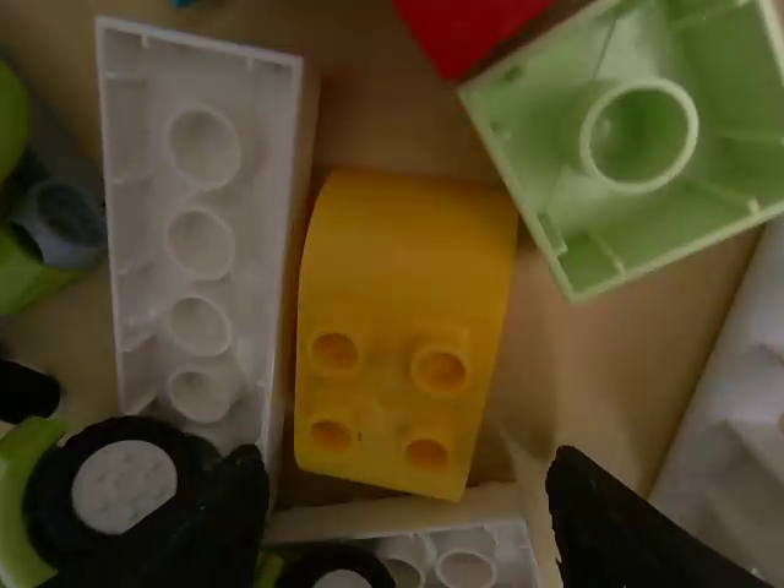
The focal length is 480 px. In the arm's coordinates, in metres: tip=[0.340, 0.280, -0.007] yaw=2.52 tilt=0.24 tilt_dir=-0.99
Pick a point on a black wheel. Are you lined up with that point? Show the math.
Black wheel: at (118, 484)
Going straight down, the gripper lands at: (404, 472)
Offset right in the image ≈ -0.047 m
Offset up in the image ≈ 0.006 m (as if seen from straight overhead; perspective puts the point's pixel below the landing spot)
Image right, in the arm's axes = (cos(yaw), sin(yaw)) = (cos(2.52), sin(2.52)) = (-0.813, 0.582)
Image up, in the arm's axes = (-sin(yaw), cos(yaw)) = (-0.582, -0.813)
Move = offset right × image right + offset up × image up = -0.047 × (-0.813, 0.582) + 0.006 × (-0.582, -0.813) = (0.035, -0.032) m
Goal = tip + move = (0.340, 0.280) + (0.035, -0.032) = (0.375, 0.248) m
Distance to move = √(0.035² + (-0.032)²) = 0.047 m
Lined up (within 0.02 m)? 0.047 ≥ 0.02, so no
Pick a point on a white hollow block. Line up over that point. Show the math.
White hollow block: at (201, 233)
Going straight down, the gripper lands at: (404, 472)
Offset right in the image ≈ -0.035 m
Offset up in the image ≈ 0.047 m
Image right, in the arm's axes = (cos(yaw), sin(yaw)) = (cos(2.52), sin(2.52)) = (-0.813, 0.582)
Image up, in the arm's axes = (-sin(yaw), cos(yaw)) = (-0.582, -0.813)
Move = offset right × image right + offset up × image up = -0.035 × (-0.813, 0.582) + 0.047 × (-0.582, -0.813) = (0.001, -0.059) m
Goal = tip + move = (0.340, 0.280) + (0.001, -0.059) = (0.341, 0.221) m
Distance to move = √(0.001² + (-0.059)²) = 0.059 m
Lined up to begin with (within 0.02 m)? 0.059 ≥ 0.02, so no
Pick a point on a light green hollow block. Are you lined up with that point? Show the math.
Light green hollow block: at (632, 134)
Going straight down, the gripper lands at: (404, 472)
Offset right in the image ≈ 0.032 m
Offset up in the image ≈ 0.064 m
Image right, in the arm's axes = (cos(yaw), sin(yaw)) = (cos(2.52), sin(2.52)) = (-0.813, 0.582)
Image up, in the arm's axes = (-sin(yaw), cos(yaw)) = (-0.582, -0.813)
Move = offset right × image right + offset up × image up = 0.032 × (-0.813, 0.582) + 0.064 × (-0.582, -0.813) = (-0.063, -0.033) m
Goal = tip + move = (0.340, 0.280) + (-0.063, -0.033) = (0.277, 0.247) m
Distance to move = √((-0.063)² + (-0.033)²) = 0.071 m
Lined up (within 0.02 m)? 0.071 ≥ 0.02, so no
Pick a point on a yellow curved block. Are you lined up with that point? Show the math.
Yellow curved block: at (397, 283)
Going straight down, the gripper lands at: (404, 472)
Offset right in the image ≈ 0.001 m
Offset up in the image ≈ 0.042 m
Image right, in the arm's axes = (cos(yaw), sin(yaw)) = (cos(2.52), sin(2.52)) = (-0.813, 0.582)
Image up, in the arm's axes = (-sin(yaw), cos(yaw)) = (-0.582, -0.813)
Move = offset right × image right + offset up × image up = 0.001 × (-0.813, 0.582) + 0.042 × (-0.582, -0.813) = (-0.025, -0.034) m
Goal = tip + move = (0.340, 0.280) + (-0.025, -0.034) = (0.315, 0.246) m
Distance to move = √((-0.025)² + (-0.034)²) = 0.042 m
Lined up (within 0.02 m)? 0.042 ≥ 0.02, so no
